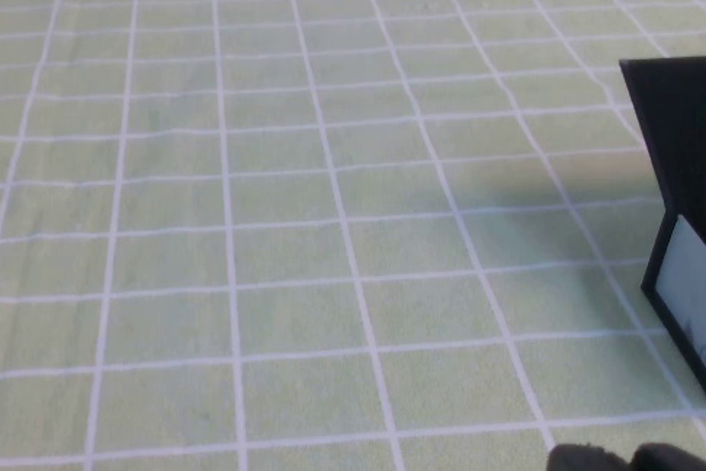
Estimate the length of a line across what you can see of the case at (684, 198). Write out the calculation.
True span ≈ 10.7 cm
Endpoints: (684, 57), (684, 356)
Apparent span = 356 - 57 = 299 px
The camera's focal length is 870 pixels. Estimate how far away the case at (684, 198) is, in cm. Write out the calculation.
Depth = focal length * true span / apparent span = 870 * 10.7 / 299 = 31.1 cm
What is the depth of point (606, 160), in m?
0.41
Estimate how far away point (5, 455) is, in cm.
28.8
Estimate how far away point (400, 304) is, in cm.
34.0
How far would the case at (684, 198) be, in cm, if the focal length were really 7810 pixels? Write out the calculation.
Depth = focal length * true span / apparent span = 7810 * 10.7 / 299 = 279.5 cm
